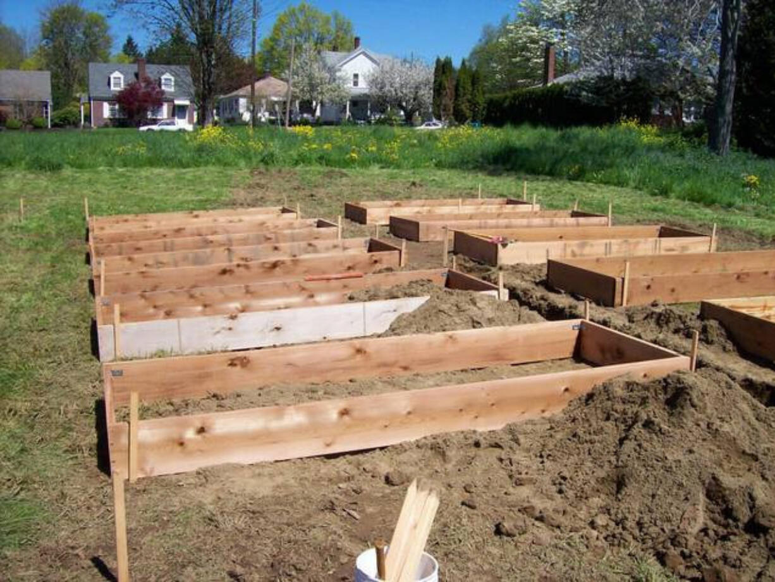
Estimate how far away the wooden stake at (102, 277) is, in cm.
738.5
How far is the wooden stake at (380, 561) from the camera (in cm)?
250.0
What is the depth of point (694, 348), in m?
5.238
